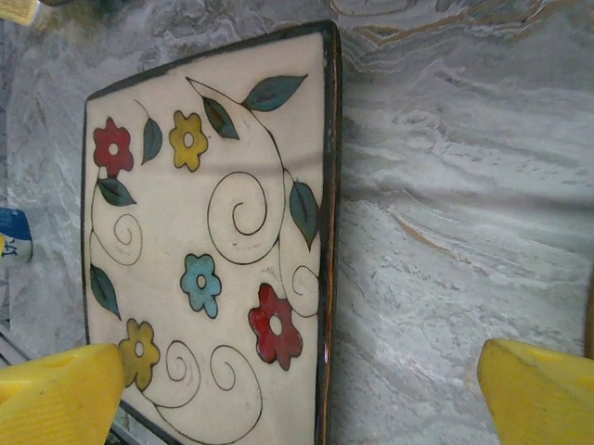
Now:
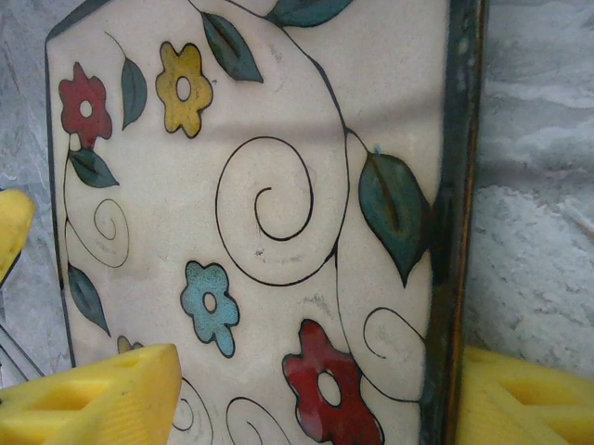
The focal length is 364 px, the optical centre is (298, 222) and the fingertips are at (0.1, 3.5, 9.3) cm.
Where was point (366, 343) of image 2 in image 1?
[294, 289]
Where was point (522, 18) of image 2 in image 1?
[368, 115]
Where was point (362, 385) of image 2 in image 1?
[292, 315]
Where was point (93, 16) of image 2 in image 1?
[127, 89]
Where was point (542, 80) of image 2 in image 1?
[378, 146]
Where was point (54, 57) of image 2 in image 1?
[91, 112]
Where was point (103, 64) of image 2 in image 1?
[130, 120]
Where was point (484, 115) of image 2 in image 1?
[355, 162]
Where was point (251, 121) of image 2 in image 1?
[231, 162]
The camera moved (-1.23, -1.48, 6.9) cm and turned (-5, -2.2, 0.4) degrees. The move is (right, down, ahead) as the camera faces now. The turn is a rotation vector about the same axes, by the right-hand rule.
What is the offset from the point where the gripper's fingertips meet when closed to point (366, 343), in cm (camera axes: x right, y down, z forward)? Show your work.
Match in image 1: (294, 289)
Lens distortion: small
Corrected for the turn = (294, 289) rotated by (5, 2.2, -0.4) degrees = (308, 257)
Parallax in y = 257 - 343 = -86 px
Pixels from centre = 257 - 222 = 35 px
Depth = (focal length · move down - pixels from centre · move ahead) / parallax = (364 · (-1.48) - 35 · 6.9) / (-86) = (-538.72 - 241.5) / (-86) = -780.22 / (-86) = 9.1 cm
Right of the camera = (x - centre x) · depth / focal length = (366 - 298) · 9.1 / 364 = 1.7 cm
Down from the camera = (y - centre y) · depth / focal length = (343 - 222) · 9.1 / 364 = 3.0 cm
From the fingertips = (right, down, depth) - fingertips = (1.7, 3.0, 9.1) - (0.1, 3.5, 9.3) = (1.6, -0.5, -0.2) cm
Between the fingers? yes
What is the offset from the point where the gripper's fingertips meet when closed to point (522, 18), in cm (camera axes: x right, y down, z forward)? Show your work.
Match in image 1: (368, 115)
Lens distortion: small
Corrected for the turn = (368, 115) rotated by (5, 2.2, -0.4) degrees = (384, 78)
Parallax in x = 384 - 522 = -138 px
Pixels from centre = 384 - 298 = 86 px
Depth = (focal length · move right - pixels from centre · move ahead) / parallax = (364 · (-1.23) - 86 · 6.9) / (-138) = (-447.72 - 593.4) / (-138) = -1041.12 / (-138) = 7.5 cm
Right of the camera = (x - centre x) · depth / focal length = (522 - 298) · 7.5 / 364 = 4.6 cm
Down from the camera = (y - centre y) · depth / focal length = (18 - 222) · 7.5 / 364 = -4.2 cm
From the fingertips = (right, down, depth) - fingertips = (4.6, -4.2, 7.5) - (0.1, 3.5, 9.3) = (4.5, -7.7, -1.8) cm
Between the fingers? no
